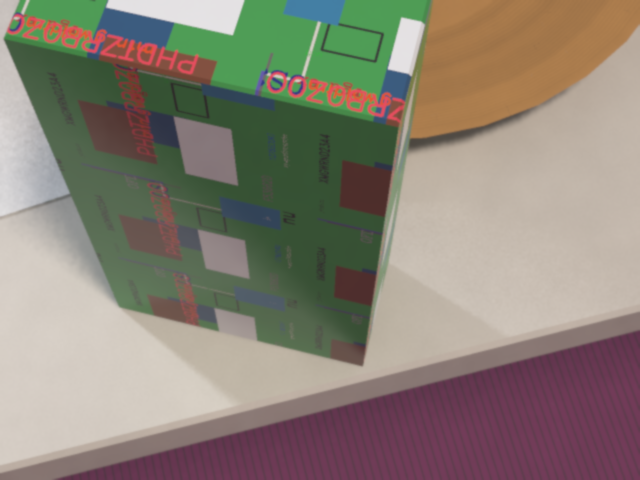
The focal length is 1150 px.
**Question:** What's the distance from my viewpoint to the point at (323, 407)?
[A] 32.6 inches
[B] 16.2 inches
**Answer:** [B]

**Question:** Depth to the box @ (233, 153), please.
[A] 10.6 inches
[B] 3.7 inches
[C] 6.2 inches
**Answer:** [A]

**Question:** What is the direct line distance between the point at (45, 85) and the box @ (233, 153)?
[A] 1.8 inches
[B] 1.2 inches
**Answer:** [A]

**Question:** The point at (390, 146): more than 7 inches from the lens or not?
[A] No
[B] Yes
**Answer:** [B]

